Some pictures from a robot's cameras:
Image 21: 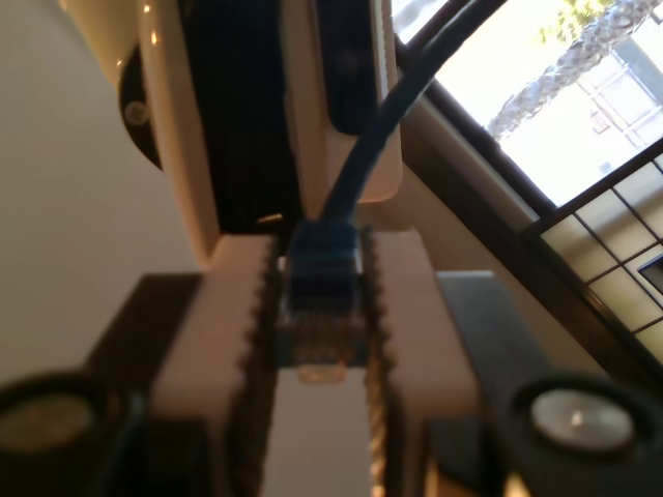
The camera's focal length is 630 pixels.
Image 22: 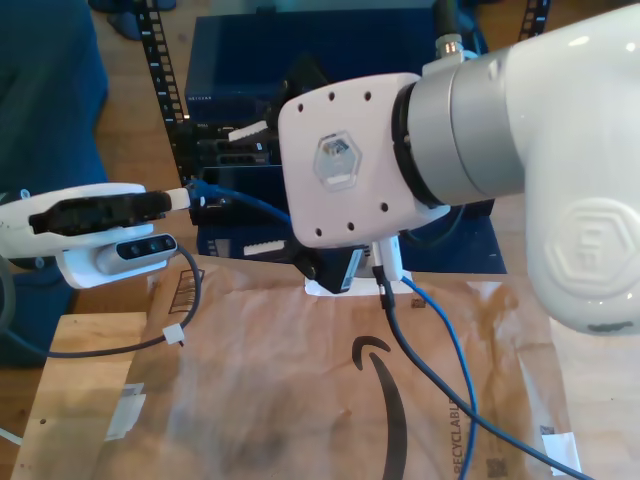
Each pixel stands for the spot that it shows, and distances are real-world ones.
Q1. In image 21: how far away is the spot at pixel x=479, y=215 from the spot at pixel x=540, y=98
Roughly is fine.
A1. 0.6 metres

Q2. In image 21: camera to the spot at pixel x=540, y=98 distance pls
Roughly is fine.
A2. 2.7 metres

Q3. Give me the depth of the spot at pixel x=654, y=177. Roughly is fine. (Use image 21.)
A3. 2.3 metres

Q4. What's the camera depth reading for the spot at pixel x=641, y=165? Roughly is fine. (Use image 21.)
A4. 2.3 metres

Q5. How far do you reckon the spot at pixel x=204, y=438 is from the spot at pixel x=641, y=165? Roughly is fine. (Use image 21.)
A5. 2.5 metres

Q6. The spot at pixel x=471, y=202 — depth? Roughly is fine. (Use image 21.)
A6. 2.5 metres

